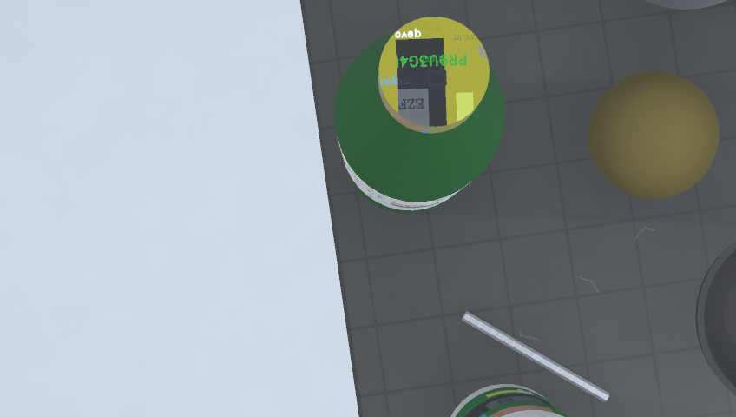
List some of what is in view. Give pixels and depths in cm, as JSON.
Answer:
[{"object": "ball", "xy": [653, 135], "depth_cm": 49.0}]

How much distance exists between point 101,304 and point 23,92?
0.901ft

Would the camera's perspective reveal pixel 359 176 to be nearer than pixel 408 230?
Yes

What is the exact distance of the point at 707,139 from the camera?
497 millimetres

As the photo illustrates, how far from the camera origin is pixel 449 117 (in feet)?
1.034

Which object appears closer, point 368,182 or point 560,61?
point 368,182

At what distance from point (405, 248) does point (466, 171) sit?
0.497 ft

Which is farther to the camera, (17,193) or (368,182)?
(17,193)

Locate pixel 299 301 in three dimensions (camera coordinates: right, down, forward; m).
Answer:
(-0.083, 0.112, 1.406)

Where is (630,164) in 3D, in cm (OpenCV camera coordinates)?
(11.2, -1.9, 49.8)

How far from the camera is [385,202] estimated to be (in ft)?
1.573

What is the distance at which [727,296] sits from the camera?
1.770ft

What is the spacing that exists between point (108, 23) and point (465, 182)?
3.593ft

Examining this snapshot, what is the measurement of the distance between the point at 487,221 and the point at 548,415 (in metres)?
0.132

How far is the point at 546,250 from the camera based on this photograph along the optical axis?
54.5 centimetres

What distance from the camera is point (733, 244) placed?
20.15 inches

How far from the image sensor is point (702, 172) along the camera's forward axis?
1.657ft

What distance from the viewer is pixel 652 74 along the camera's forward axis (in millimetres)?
507
